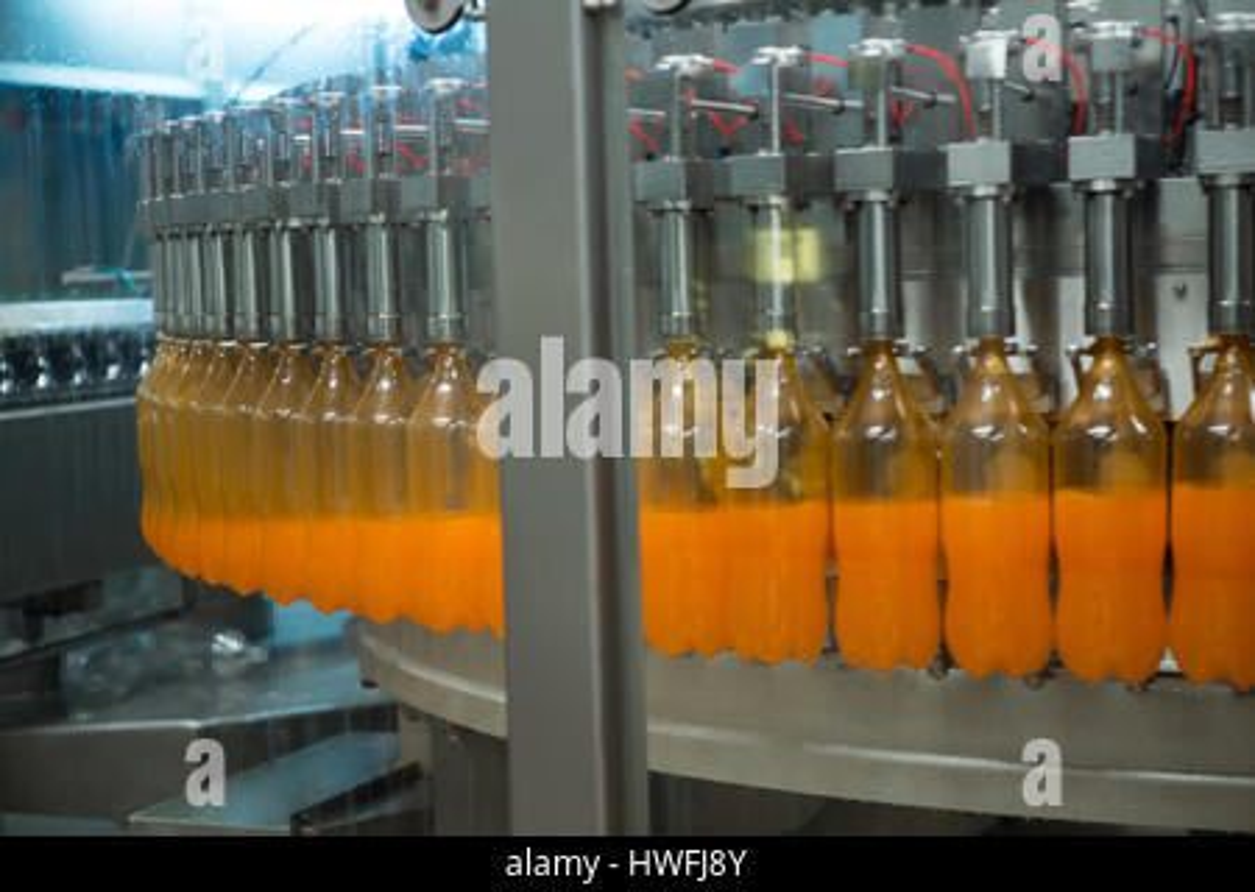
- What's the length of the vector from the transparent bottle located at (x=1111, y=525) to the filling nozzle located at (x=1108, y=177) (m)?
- 0.30 m
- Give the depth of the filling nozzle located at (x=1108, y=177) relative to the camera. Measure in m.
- 1.87 m
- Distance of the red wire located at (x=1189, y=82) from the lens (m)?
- 1.94 m
